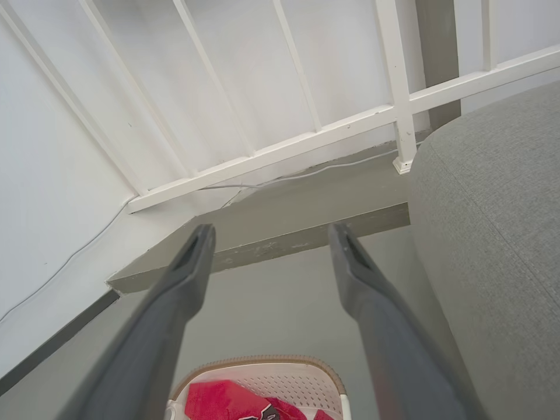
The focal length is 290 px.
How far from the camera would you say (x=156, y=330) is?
6.6 cm

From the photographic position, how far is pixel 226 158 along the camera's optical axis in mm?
1033

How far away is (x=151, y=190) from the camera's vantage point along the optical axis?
0.883 meters

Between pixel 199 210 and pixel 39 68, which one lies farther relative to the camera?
pixel 199 210

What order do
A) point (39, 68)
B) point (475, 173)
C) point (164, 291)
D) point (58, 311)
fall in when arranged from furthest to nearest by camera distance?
point (58, 311) > point (39, 68) > point (475, 173) > point (164, 291)

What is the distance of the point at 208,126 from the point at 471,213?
2.814 ft

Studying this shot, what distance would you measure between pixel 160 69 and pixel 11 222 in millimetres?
613

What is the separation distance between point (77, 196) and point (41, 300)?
33.8 centimetres

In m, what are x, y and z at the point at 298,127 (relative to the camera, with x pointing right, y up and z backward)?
(0.064, 0.281, -0.978)

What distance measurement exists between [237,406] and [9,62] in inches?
35.97

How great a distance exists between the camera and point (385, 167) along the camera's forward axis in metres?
0.826

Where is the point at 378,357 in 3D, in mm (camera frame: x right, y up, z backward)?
(23, -35, -68)

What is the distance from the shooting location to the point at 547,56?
23.88 inches

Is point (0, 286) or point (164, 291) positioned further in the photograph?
point (0, 286)

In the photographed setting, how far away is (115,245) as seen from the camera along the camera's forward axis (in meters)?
0.898

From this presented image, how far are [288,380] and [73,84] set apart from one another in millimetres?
874

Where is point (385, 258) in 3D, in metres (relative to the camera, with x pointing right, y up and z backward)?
(0.240, -0.111, -0.666)

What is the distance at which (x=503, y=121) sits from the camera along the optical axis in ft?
1.112

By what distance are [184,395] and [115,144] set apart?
2.263 feet

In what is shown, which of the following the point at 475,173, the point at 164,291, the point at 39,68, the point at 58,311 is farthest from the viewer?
the point at 58,311

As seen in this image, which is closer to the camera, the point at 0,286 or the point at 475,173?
the point at 475,173

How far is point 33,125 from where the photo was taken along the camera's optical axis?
69.0 centimetres

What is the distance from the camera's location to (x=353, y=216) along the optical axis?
71.3cm
